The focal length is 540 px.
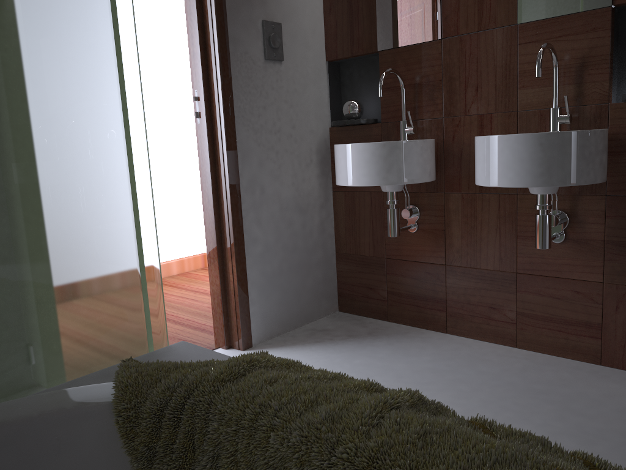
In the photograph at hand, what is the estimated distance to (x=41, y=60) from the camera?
3.19 feet

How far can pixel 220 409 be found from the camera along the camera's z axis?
2.58ft

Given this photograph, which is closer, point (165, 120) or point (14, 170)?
point (14, 170)

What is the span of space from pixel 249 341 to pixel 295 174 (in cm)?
80

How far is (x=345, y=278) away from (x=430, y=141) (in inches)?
36.6

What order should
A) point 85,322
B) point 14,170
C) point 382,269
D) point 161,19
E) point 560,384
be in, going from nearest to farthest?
point 14,170 < point 85,322 < point 560,384 < point 382,269 < point 161,19

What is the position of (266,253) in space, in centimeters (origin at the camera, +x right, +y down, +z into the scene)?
(-21, 8, 244)

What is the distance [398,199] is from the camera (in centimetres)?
249

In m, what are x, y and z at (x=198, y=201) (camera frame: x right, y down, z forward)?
(-0.86, -0.25, 4.07)

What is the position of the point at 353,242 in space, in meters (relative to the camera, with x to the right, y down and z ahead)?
(0.20, 0.04, 2.72)

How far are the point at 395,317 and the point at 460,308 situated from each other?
0.35 metres

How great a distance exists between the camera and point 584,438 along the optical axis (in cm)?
155

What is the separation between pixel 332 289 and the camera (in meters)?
2.81

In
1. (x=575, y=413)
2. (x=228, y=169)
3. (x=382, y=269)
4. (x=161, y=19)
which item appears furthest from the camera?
(x=161, y=19)

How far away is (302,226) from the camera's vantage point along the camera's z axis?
8.55 feet

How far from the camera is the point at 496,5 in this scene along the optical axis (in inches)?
81.3

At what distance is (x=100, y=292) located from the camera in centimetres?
108

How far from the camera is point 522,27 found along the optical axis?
79.4 inches

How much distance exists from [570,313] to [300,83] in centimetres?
152

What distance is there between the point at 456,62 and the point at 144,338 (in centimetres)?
169

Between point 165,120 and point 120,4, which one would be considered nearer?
point 120,4

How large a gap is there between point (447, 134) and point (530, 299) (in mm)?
753

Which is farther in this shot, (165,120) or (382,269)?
(165,120)
